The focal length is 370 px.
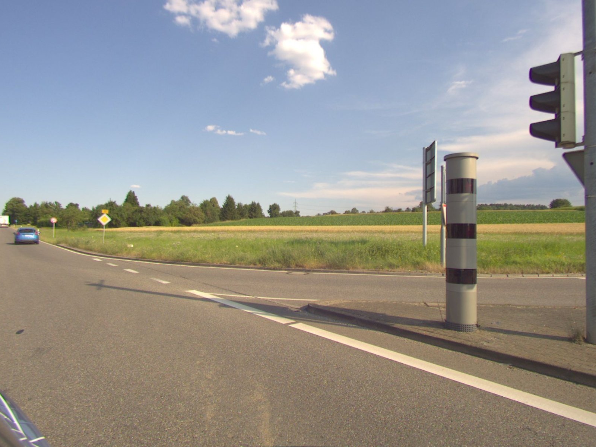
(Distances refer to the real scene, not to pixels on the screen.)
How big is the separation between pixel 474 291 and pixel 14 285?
38.4ft

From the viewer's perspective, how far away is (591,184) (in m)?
4.70

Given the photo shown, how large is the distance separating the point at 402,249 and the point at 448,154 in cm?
1097

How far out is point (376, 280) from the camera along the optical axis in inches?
422

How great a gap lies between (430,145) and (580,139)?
1228 cm

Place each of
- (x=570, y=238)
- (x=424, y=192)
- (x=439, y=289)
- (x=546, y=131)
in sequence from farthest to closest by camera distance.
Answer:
1. (x=570, y=238)
2. (x=424, y=192)
3. (x=439, y=289)
4. (x=546, y=131)

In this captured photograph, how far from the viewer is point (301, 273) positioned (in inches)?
505

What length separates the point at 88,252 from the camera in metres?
22.8

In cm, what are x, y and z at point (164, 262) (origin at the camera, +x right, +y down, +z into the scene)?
(-571, 163, 1596)

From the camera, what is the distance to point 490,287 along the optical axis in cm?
958

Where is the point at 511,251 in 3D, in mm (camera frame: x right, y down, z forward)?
(8084, 1020, 13994)

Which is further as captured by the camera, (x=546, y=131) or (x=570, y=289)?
(x=570, y=289)

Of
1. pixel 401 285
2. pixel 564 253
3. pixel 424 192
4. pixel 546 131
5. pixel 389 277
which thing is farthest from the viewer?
pixel 424 192

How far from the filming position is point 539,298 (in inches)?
312

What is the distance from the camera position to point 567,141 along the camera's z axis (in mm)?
4762

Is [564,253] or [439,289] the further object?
[564,253]

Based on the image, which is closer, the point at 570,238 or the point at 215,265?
the point at 215,265

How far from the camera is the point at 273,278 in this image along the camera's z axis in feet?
37.0

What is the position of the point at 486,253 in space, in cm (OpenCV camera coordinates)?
(780, 120, 1528)

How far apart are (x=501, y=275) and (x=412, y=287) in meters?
4.17

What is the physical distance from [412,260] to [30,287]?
39.2 feet

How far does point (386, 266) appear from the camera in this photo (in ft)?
42.5

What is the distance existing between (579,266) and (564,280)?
7.51 ft
